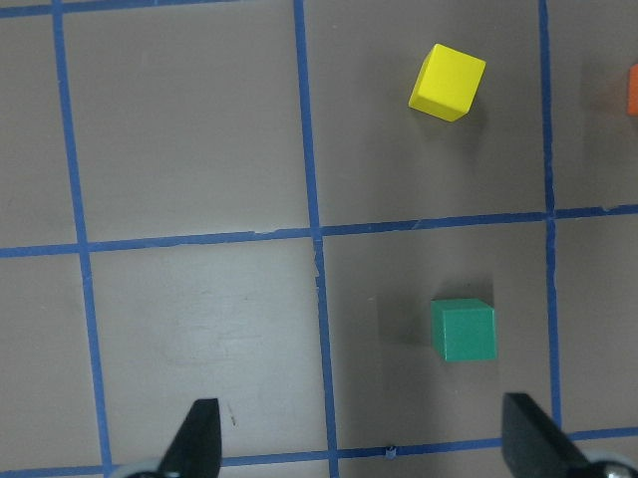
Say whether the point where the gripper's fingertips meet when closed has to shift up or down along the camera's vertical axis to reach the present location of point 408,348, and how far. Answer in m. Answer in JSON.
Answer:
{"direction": "down", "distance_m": 0.055}

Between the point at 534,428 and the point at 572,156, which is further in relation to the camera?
the point at 572,156

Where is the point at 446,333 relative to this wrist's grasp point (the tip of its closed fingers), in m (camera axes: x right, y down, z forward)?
(0.104, 0.029, 0.272)

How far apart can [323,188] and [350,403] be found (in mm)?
227

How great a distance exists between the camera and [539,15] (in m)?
0.460

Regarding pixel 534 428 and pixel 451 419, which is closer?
pixel 534 428

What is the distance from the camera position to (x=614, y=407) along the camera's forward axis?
1.609 ft

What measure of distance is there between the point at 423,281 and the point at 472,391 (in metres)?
0.129

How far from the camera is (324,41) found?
45.9 centimetres

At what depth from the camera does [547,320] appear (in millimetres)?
483

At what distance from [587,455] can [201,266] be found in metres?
0.457

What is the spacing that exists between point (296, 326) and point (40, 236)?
0.909 ft

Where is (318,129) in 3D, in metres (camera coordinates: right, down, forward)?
(-0.003, -0.112, 0.466)

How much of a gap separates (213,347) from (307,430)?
13.3 centimetres

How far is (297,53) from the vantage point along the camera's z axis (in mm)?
460

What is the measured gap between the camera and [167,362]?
482 mm

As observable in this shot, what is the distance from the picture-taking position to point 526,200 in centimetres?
47.3

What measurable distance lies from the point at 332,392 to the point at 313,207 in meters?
0.195

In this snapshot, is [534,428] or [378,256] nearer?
[534,428]

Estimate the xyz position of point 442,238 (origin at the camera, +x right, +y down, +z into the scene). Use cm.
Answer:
(12.4, -0.2, 47.5)

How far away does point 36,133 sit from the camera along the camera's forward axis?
18.21 inches

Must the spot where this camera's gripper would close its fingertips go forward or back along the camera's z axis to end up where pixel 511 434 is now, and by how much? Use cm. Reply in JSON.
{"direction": "back", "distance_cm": 2.3}

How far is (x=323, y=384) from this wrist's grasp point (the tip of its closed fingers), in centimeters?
33.8

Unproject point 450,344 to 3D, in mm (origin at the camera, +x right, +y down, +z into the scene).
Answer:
(120, 97, 433)

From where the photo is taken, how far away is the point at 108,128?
46.3 cm
